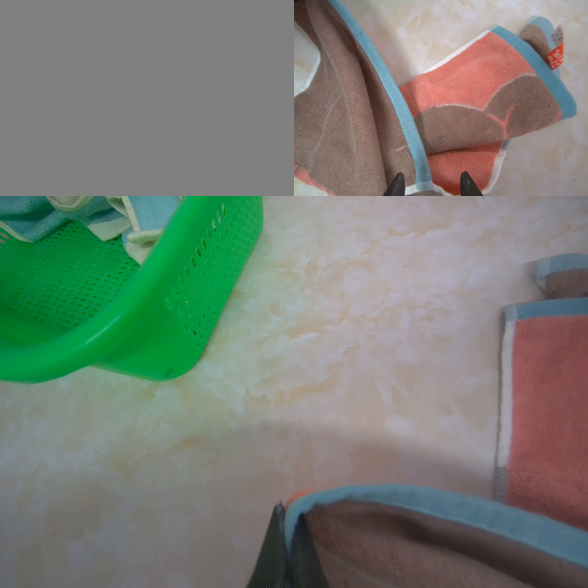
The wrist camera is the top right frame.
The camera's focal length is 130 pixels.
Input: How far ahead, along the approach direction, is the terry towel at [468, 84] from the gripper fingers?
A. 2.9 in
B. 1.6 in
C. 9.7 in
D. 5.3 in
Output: A
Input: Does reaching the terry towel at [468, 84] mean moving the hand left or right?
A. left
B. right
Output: B
